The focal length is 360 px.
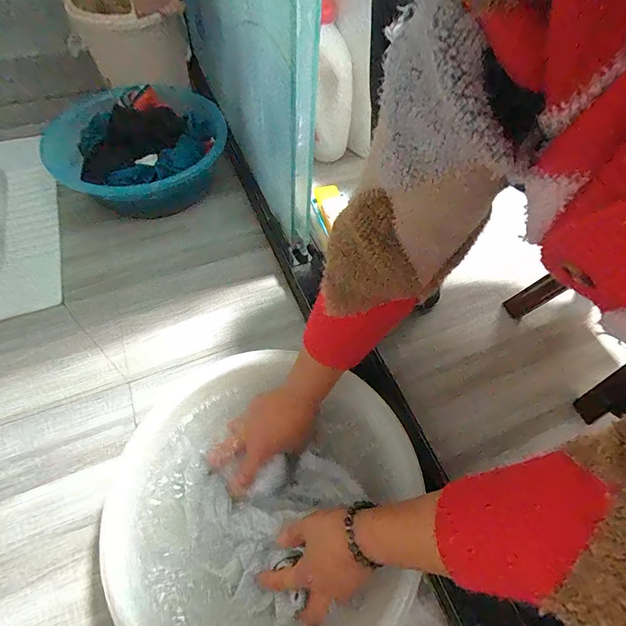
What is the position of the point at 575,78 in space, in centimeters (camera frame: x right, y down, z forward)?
(12.0, -10.7, 16.4)

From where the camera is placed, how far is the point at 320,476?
45.5cm

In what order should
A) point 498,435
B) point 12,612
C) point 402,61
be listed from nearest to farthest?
point 402,61 < point 12,612 < point 498,435

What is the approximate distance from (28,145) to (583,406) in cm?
124.4

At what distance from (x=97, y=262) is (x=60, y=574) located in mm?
504

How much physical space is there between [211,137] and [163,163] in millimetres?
135

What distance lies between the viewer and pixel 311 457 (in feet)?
1.521

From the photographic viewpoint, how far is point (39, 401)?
1.802 feet

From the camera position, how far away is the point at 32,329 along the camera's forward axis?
612mm

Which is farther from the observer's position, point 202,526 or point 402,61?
point 202,526

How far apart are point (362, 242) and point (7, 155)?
3.177 ft

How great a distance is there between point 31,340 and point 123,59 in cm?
71.6

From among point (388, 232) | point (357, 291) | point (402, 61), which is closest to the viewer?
point (402, 61)

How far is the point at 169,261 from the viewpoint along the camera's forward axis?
69.8 cm

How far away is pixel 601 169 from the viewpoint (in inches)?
7.13

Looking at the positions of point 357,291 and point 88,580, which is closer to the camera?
point 357,291

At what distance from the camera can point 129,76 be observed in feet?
3.131

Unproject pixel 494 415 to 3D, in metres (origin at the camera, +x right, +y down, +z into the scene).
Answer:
(0.283, 0.159, 0.561)

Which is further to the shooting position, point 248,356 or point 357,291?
point 248,356

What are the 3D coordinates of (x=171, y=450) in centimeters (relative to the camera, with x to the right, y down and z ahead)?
(-17.9, 17.3, 45.4)

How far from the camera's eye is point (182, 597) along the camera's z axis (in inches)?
14.76

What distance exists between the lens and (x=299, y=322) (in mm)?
646

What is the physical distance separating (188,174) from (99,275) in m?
0.255
